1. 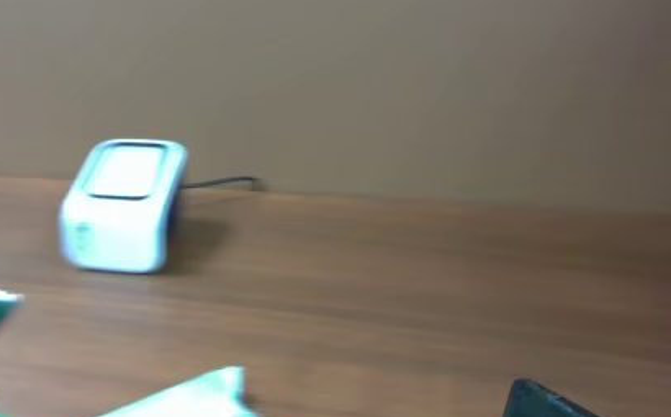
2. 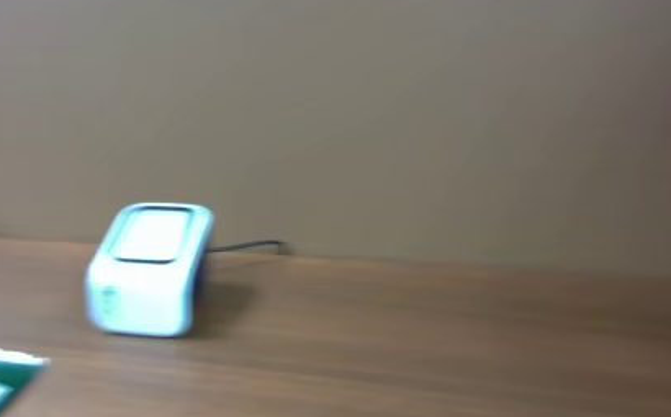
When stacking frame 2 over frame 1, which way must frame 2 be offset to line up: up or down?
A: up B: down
A
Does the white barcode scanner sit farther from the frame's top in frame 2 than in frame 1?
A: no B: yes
B
